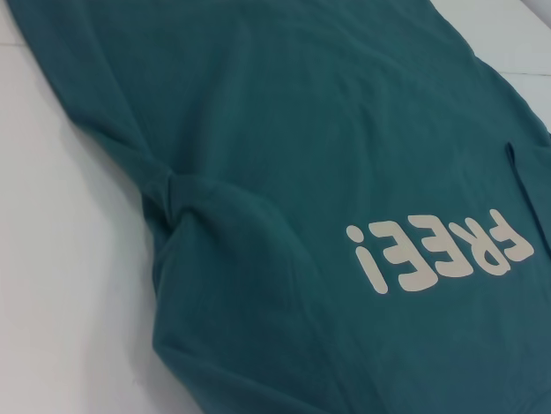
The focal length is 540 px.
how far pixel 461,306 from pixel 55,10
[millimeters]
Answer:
It comes to 335mm.
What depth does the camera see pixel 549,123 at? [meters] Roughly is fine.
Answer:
Looks like 0.61m.
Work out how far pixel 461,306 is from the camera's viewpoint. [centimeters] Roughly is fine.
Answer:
About 35cm.
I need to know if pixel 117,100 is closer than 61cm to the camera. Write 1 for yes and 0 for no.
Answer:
1
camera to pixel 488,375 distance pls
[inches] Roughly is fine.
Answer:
Its depth is about 13in.
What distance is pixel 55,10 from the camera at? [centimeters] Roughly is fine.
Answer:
About 37cm.
